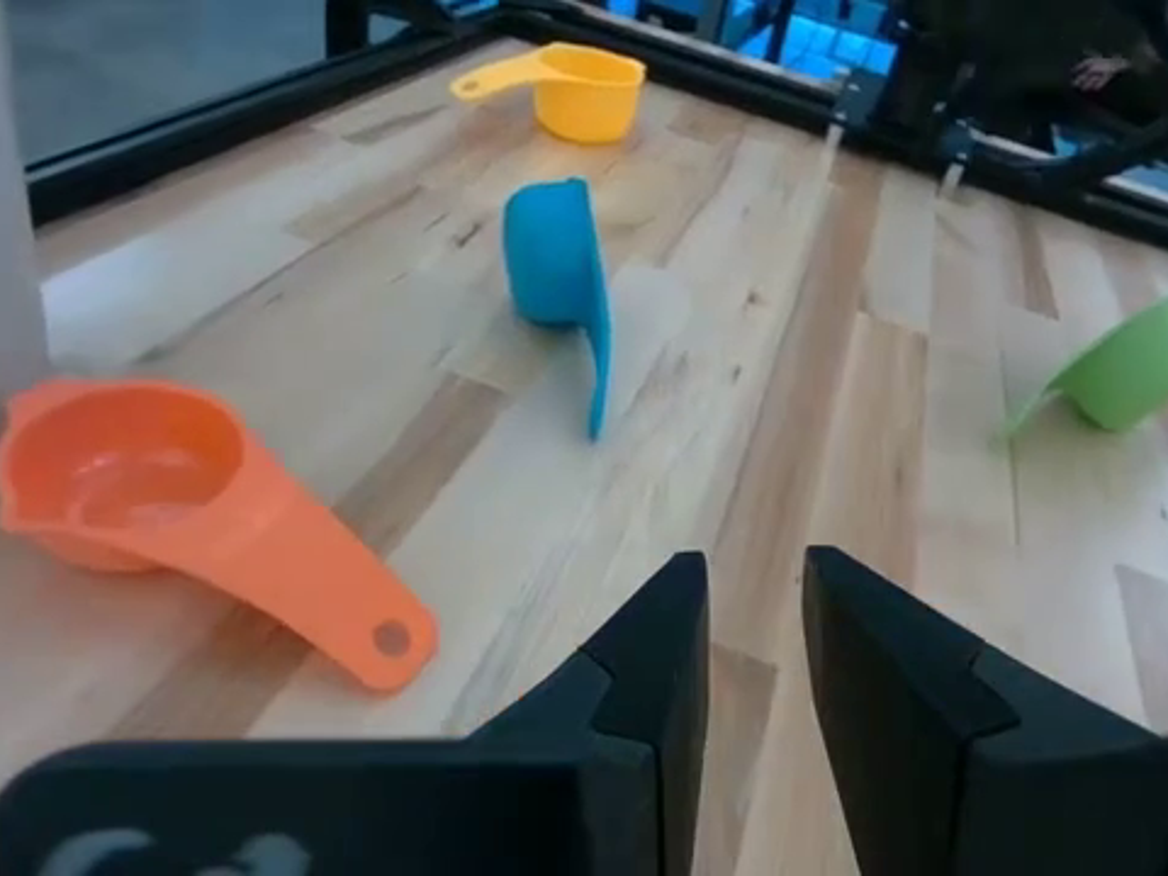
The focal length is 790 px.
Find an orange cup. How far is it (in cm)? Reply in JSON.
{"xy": [142, 483], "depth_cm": 24.4}
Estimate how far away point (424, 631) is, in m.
0.235
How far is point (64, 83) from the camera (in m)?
2.193
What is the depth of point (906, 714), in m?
0.069
